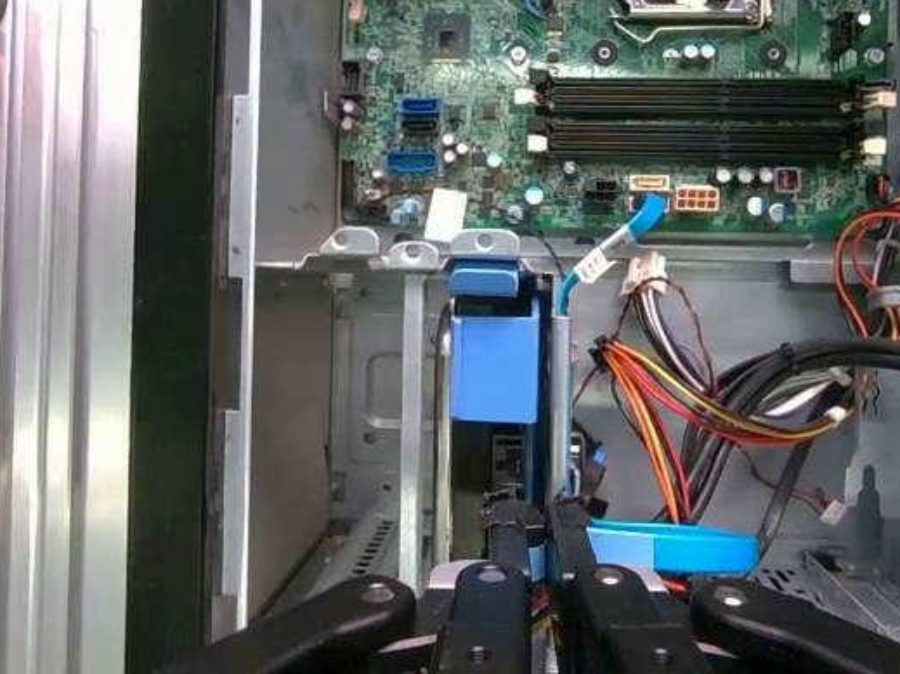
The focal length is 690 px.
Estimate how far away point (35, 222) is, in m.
0.350
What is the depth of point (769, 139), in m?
0.303
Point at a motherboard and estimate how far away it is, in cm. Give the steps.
Position in the image: (592, 25)
Edges: (344, 39), (886, 39)
Size in pixels = 886 - 344 = 542 px
True size: about 24.8 cm
Distance = focal length * true size / size in pixels = 690 * 24.8 / 542 = 31.6 cm
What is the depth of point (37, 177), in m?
0.350
